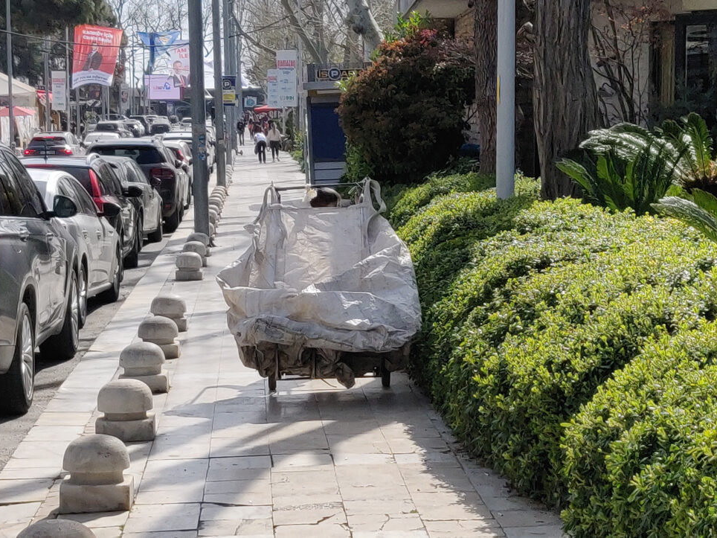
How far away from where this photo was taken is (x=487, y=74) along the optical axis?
15144 mm

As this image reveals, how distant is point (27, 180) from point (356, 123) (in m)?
9.81

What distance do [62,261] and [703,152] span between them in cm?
604

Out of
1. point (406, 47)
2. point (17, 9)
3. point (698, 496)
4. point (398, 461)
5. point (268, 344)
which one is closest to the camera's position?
point (698, 496)

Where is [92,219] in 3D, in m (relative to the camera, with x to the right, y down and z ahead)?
(-2.91, -0.54, 11.86)

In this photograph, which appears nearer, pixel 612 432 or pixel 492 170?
pixel 612 432

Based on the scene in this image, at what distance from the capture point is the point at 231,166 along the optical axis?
148 feet

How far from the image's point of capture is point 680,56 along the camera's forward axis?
1703cm

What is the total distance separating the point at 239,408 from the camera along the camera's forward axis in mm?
7811

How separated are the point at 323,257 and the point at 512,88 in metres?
3.13

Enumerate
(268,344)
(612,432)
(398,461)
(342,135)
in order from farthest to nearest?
1. (342,135)
2. (268,344)
3. (398,461)
4. (612,432)

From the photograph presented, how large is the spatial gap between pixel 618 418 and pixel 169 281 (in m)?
11.1

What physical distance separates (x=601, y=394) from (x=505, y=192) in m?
6.54

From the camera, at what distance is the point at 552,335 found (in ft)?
18.8

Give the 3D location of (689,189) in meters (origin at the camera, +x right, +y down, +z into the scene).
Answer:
(3.24, -0.78, 10.58)

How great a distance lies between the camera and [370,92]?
58.2ft

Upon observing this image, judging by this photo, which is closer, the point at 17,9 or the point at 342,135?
the point at 342,135

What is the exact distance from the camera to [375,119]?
17749mm

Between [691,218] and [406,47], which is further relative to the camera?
[406,47]

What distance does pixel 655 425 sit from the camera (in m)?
4.09

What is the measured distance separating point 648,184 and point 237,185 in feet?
91.6

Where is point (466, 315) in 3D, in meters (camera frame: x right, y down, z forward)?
(0.74, 0.32, 7.36)

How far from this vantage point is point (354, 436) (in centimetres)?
696
